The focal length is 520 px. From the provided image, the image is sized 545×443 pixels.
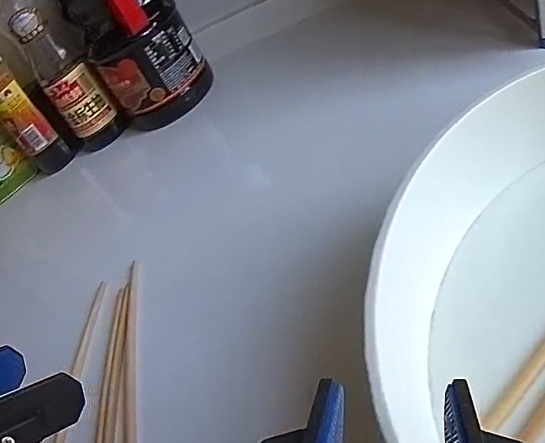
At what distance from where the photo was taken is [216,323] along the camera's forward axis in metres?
0.32

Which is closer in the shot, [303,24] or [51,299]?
[51,299]

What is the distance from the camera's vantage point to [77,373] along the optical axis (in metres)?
0.35

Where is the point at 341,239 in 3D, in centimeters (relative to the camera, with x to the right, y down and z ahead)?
(4.3, 1.1, 32.3)

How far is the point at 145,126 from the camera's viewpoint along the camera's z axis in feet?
1.74

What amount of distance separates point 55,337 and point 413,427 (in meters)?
0.32

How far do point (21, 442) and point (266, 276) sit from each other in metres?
0.21

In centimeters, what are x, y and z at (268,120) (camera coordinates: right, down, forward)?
(-0.6, -8.8, 45.0)

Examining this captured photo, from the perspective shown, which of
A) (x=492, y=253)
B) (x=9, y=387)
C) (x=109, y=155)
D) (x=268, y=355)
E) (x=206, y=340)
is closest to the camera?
(x=9, y=387)

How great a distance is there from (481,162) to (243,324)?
6.63 inches

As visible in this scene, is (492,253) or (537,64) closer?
(492,253)

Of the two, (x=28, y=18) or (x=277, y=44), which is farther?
(x=277, y=44)

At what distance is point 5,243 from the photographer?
0.54 m

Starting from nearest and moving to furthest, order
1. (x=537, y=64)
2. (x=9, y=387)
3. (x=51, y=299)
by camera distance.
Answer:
(x=9, y=387)
(x=537, y=64)
(x=51, y=299)

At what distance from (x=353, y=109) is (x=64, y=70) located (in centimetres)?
30.8

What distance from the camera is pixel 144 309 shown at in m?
0.36

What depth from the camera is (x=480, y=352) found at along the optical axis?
0.21m

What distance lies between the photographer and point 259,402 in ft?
0.89

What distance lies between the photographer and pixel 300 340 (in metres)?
0.29

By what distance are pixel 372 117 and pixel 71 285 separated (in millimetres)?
286

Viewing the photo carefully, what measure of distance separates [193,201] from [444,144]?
0.785ft

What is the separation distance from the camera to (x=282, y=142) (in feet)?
1.37

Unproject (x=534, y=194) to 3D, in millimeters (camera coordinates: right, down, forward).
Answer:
(137, -17, 249)
